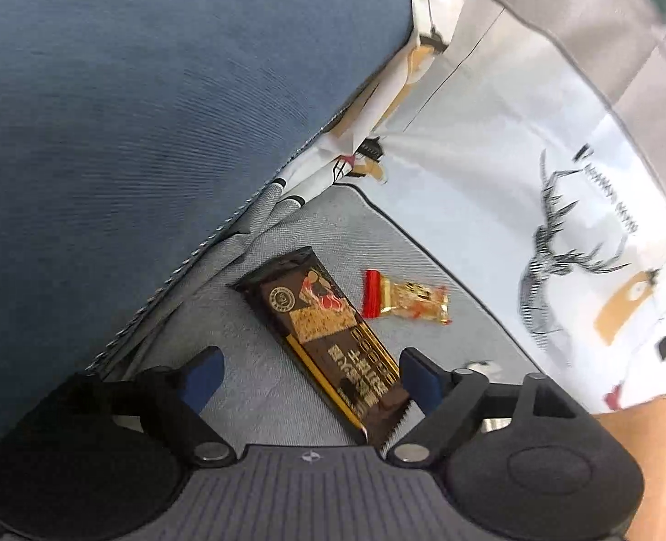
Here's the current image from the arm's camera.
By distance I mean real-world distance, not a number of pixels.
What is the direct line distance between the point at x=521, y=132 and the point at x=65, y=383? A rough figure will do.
39 cm.
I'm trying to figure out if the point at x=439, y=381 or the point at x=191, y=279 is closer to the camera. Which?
The point at x=439, y=381.
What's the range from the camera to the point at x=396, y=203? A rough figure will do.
28 cm.
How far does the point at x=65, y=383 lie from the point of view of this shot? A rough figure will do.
7 cm.
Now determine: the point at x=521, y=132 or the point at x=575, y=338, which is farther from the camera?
The point at x=575, y=338.
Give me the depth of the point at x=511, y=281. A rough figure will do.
31 cm.
